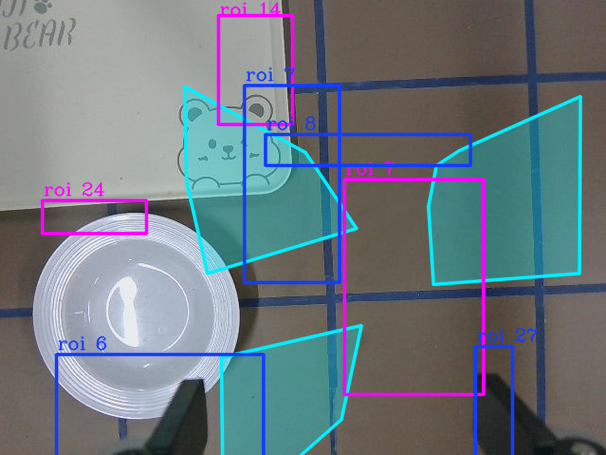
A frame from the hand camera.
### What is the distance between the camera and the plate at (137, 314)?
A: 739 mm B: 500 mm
B

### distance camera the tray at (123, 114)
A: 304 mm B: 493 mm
B

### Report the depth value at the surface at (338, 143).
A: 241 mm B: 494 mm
B

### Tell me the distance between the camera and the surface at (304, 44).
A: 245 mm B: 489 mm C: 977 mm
B

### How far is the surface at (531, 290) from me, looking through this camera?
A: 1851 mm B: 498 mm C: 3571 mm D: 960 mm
B

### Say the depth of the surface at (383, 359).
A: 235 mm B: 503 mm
B

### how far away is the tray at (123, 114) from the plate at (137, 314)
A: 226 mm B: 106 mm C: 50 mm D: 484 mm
A

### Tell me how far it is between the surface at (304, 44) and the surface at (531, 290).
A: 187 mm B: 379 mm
B

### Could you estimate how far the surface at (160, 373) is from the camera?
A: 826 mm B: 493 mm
B

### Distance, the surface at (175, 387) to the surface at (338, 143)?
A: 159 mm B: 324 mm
B

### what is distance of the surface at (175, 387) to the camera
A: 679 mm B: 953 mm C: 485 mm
C

